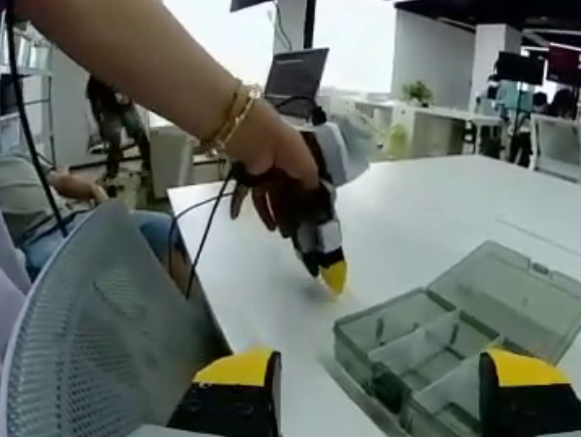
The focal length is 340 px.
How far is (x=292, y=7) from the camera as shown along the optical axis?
429.8cm

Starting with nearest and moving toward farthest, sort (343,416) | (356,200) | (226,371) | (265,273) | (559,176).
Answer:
(226,371)
(343,416)
(265,273)
(356,200)
(559,176)

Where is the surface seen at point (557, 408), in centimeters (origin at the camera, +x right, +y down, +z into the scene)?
(6.1, 4.8, 5.4)

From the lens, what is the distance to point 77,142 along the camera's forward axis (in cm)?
391.4

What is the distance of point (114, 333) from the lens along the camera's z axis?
221 millimetres

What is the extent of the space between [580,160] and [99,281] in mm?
2356

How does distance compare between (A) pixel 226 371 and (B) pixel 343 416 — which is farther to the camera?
(B) pixel 343 416

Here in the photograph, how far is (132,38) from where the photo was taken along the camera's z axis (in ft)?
0.685

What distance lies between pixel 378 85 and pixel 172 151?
4109 millimetres

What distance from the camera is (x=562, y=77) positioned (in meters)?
2.029

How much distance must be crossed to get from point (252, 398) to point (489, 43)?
271.02 inches

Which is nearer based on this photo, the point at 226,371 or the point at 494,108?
the point at 226,371

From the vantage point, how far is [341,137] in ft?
1.110

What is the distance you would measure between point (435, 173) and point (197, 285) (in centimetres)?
80.7

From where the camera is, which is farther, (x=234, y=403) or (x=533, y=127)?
(x=533, y=127)

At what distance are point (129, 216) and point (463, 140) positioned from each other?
4860 mm

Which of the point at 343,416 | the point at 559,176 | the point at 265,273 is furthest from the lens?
the point at 559,176

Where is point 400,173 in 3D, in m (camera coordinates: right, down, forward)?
(0.323, -0.135, 0.970)

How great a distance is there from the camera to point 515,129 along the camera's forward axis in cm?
354.8

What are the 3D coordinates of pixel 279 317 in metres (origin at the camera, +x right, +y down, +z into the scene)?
(-0.015, 0.112, 0.379)

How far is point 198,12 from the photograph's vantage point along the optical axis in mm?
3980

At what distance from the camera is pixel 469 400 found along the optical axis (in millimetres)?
239

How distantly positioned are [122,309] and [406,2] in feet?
21.011
